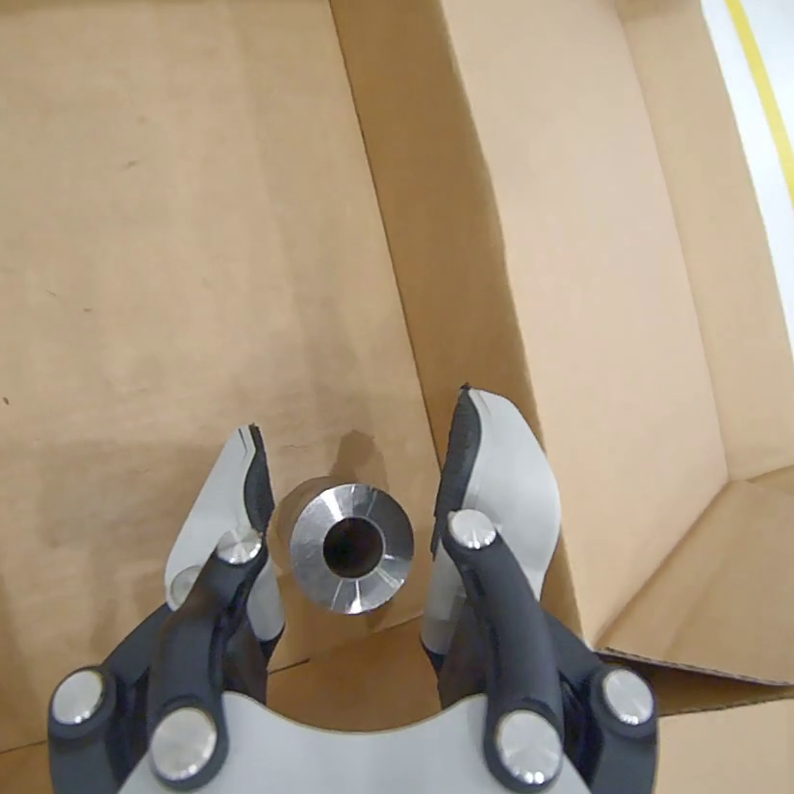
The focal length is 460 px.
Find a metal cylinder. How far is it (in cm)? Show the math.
Pixel: (351, 536)
Opposite edges: (350, 482), (350, 614)
Size in the image = 614 - 482 = 132 px
Physical size ≈ 3.9 cm
Distance = focal length × physical size / size in the image = 460 × 3.9 / 132 = 13.6 cm
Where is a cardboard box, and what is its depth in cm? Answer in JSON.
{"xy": [134, 201], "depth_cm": 16.9}
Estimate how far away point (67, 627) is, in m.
0.160
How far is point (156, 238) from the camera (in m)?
0.171
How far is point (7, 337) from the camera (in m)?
0.157
